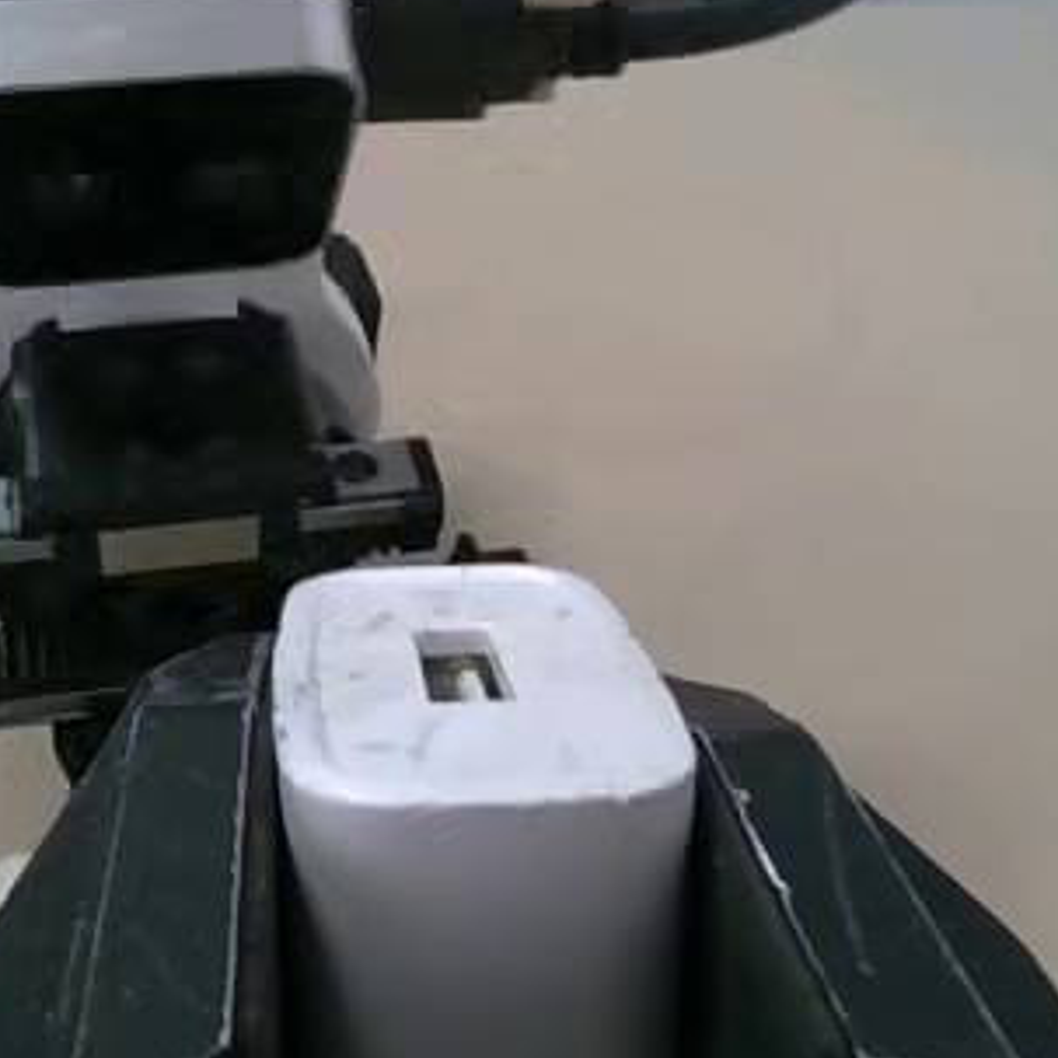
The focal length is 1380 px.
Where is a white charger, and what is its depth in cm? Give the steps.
Location: (476, 731)
Edges: (315, 964), (675, 959)
Span in the image = √((675 − 315)² + (964 − 959)²) = 360 px
Physical span ≈ 1.9 cm
Distance from the camera = focal length × physical span ÷ span in the image = 1380 × 1.9 ÷ 360 = 7.3 cm
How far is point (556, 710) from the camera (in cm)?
7.6
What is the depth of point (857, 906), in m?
0.06
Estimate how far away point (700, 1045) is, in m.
0.07
